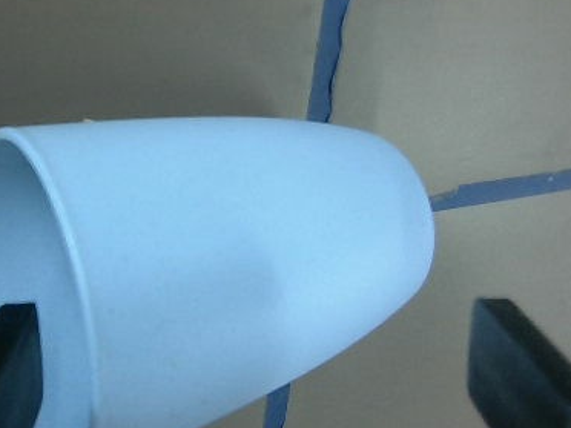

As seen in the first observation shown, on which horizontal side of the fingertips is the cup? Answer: Left
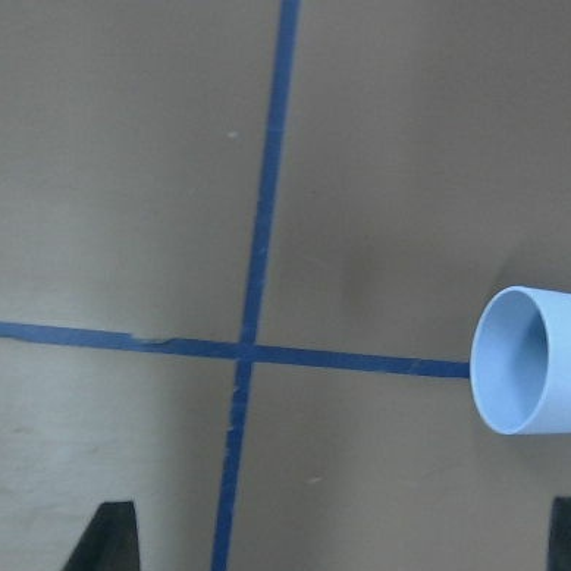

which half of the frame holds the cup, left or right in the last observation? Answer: Right
